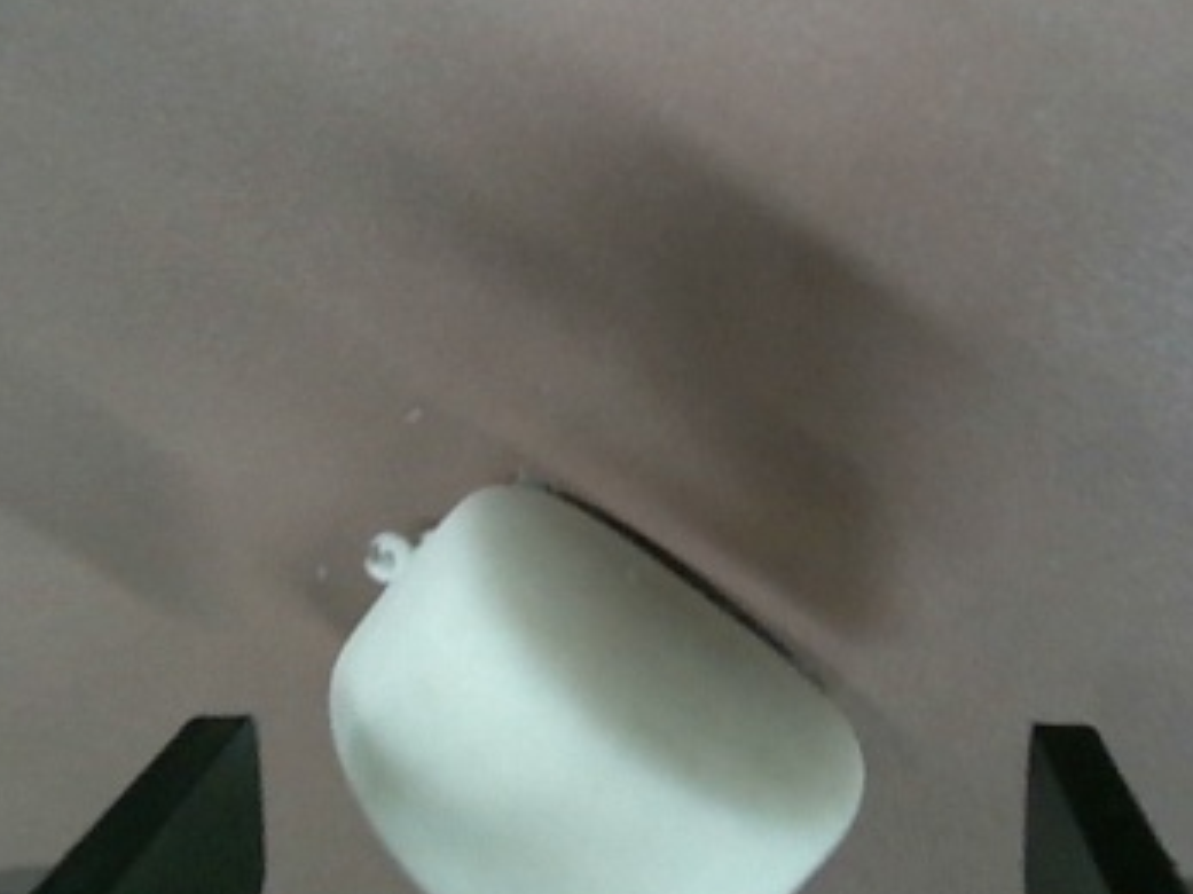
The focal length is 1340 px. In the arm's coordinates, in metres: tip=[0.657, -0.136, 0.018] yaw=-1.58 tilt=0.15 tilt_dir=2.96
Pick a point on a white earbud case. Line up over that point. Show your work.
White earbud case: at (593, 744)
Where the gripper would land: (642, 804)
Gap right in the image ≈ -0.004 m
Gap up in the image ≈ 0.016 m
Image right, in the arm's axes = (cos(yaw), sin(yaw)) = (cos(-1.58), sin(-1.58)) = (-0.009, -1.000)
Image up, in the arm's axes = (-sin(yaw), cos(yaw)) = (1.000, -0.009)
Move = gap right * image right + gap up * image up = -0.004 * (-0.009, -1.000) + 0.016 * (1.000, -0.009) = (0.016, 0.004) m
Goal = tip + move = (0.657, -0.136) + (0.016, 0.004) = (0.673, -0.132) m
Length of the move = sqrt(0.016^2 + 0.004^2) = 0.016 m
Lined up before the move (within 0.02 m)? 0.016 < 0.02, so yes
